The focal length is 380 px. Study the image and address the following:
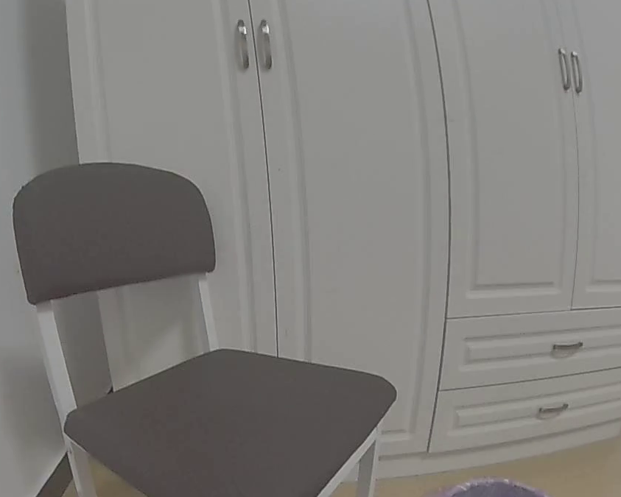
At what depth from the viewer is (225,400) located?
49.3cm

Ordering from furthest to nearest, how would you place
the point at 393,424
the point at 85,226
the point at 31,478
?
the point at 393,424
the point at 31,478
the point at 85,226

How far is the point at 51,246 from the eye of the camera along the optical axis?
1.483ft

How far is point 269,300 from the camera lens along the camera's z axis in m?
0.826

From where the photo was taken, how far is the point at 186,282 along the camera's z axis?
783 millimetres

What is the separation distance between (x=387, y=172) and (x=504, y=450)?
2.731 ft

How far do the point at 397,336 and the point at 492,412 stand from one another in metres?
0.378

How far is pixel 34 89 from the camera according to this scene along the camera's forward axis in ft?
2.932

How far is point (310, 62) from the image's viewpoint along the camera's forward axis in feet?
2.642

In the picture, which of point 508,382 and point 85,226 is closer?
point 85,226

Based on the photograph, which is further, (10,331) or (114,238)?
(10,331)

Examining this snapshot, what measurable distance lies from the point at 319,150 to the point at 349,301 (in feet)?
1.067

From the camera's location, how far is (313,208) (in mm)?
829

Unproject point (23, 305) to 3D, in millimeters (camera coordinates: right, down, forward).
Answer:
(-674, 112, 732)

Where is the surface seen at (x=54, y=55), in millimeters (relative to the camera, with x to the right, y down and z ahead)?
(-776, -687, 1040)

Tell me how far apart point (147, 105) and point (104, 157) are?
5.63 inches

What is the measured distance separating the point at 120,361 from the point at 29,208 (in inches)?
18.48

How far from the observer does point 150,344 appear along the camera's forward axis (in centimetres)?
77.8

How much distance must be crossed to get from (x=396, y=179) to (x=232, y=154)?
13.74 inches

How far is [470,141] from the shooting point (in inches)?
34.85

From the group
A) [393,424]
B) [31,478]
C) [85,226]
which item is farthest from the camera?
[393,424]

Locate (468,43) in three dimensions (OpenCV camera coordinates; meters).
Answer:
(0.379, -0.472, 0.870)

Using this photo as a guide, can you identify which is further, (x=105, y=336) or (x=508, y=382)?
(x=508, y=382)
